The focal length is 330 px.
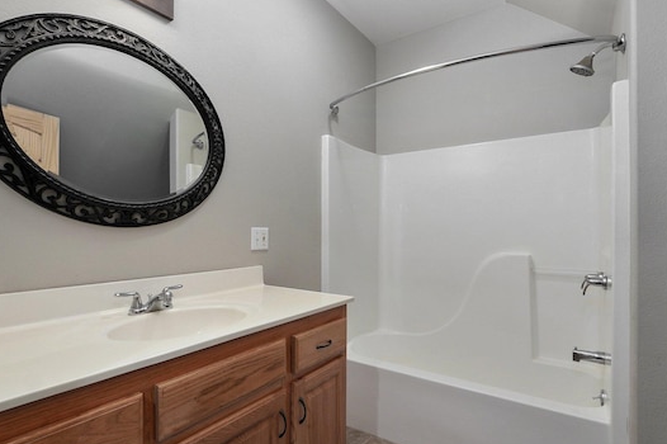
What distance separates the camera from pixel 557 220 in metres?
2.09

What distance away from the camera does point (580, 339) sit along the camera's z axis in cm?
198

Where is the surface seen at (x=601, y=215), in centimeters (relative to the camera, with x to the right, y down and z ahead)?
(150, -3, 189)

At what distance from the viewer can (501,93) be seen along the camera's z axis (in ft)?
7.86

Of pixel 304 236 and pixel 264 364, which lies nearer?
pixel 264 364

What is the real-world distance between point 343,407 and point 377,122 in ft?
7.40

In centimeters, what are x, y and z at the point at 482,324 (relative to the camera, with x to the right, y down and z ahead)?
(102, 70, 226)

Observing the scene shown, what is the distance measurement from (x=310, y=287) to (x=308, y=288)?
0.6 inches

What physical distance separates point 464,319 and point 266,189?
163 cm

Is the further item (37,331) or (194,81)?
(194,81)

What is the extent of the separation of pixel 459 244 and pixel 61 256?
7.31 feet

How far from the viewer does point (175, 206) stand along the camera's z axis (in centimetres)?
137

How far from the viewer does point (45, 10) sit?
108cm

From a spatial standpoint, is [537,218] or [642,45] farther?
[537,218]

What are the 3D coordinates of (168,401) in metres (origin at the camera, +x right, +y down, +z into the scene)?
(-0.38, 0.42, 0.75)

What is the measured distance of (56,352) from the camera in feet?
2.49

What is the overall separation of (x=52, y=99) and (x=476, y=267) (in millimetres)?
2379

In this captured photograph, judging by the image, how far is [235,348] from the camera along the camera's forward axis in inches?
36.4

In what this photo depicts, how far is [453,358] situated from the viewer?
232 centimetres

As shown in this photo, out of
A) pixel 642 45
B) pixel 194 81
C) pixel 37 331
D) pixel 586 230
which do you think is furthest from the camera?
pixel 586 230

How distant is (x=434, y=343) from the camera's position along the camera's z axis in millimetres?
2395

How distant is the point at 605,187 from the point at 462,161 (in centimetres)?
85

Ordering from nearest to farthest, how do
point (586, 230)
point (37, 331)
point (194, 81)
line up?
point (37, 331) < point (194, 81) < point (586, 230)
